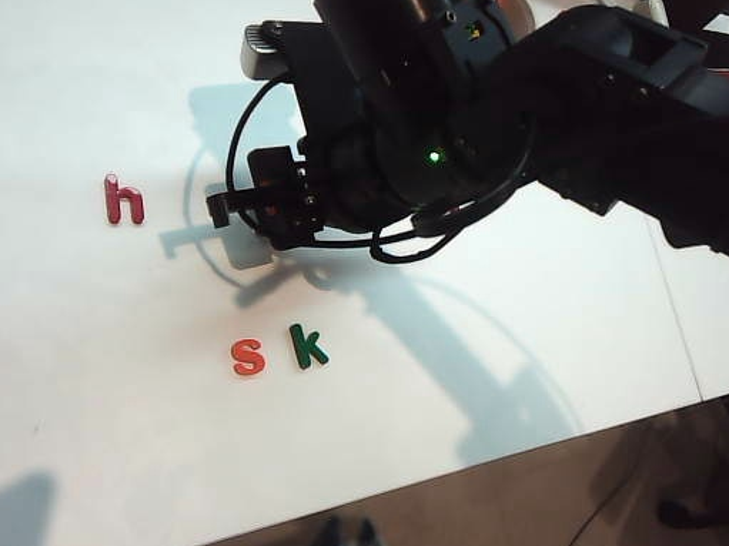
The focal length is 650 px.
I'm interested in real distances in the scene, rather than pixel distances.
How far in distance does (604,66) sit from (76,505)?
0.345 m

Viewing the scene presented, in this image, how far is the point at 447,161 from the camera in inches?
11.29

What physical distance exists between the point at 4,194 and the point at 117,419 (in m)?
0.148

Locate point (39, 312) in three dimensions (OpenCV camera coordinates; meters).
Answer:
(-0.186, 0.023, 0.388)

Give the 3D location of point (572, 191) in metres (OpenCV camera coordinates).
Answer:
(0.082, -0.032, 0.252)

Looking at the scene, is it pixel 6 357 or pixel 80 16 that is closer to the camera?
pixel 6 357

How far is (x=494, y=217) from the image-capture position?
57.2 centimetres

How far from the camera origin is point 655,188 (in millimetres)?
230

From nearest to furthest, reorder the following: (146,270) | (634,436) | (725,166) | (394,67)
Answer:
(725,166) → (394,67) → (146,270) → (634,436)

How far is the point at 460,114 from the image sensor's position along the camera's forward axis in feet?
0.879

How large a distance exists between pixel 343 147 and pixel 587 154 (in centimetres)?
14.8

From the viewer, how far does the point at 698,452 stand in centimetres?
175.8

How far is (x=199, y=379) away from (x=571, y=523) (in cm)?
134.2

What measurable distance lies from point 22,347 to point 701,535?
1.812 meters

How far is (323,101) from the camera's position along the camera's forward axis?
368 mm

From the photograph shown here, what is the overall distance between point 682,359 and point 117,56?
1.842 ft

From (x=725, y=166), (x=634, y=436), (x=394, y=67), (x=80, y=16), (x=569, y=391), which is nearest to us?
(x=725, y=166)

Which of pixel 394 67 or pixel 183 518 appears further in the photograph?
pixel 183 518

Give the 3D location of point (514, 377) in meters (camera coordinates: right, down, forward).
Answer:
(0.124, 0.086, 0.526)

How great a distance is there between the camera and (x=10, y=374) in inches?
14.69

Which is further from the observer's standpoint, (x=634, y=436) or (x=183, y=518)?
(x=634, y=436)

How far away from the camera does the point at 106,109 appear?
0.443m

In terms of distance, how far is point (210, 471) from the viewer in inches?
15.83
